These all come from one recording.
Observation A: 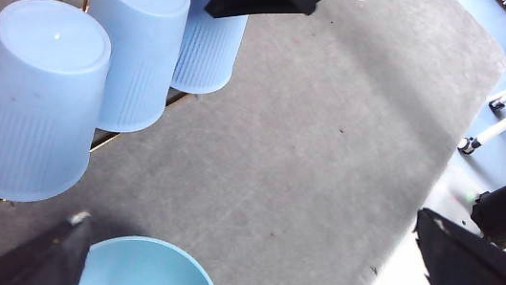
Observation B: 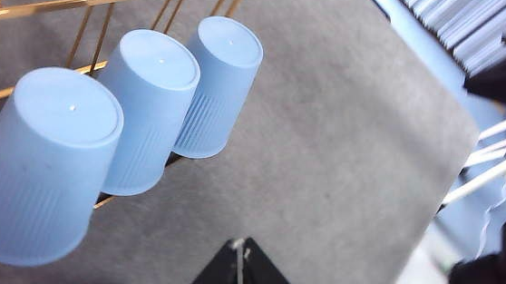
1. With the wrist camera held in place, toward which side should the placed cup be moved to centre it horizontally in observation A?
right
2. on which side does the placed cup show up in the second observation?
left
